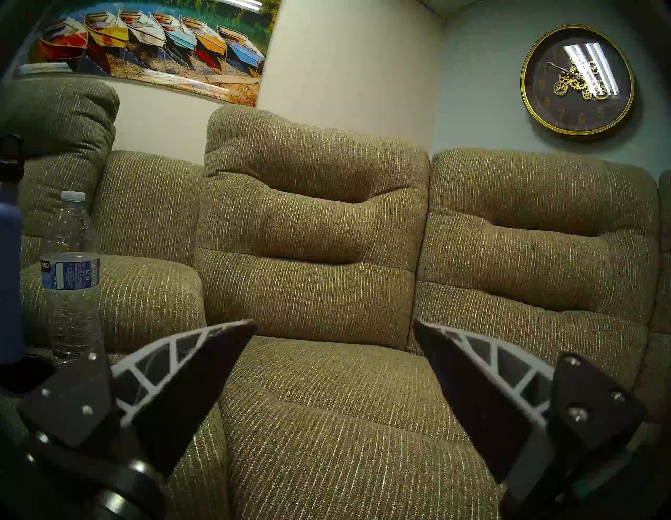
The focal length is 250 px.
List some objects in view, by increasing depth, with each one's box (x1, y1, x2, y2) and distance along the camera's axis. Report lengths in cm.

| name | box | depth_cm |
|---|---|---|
| beige striped sofa | [0, 79, 671, 519] | 70.2 |
| boat picture | [150, 12, 198, 53] | 85.4 |
| boat picture | [180, 16, 228, 57] | 91.9 |
| boat picture | [217, 26, 265, 73] | 100.2 |

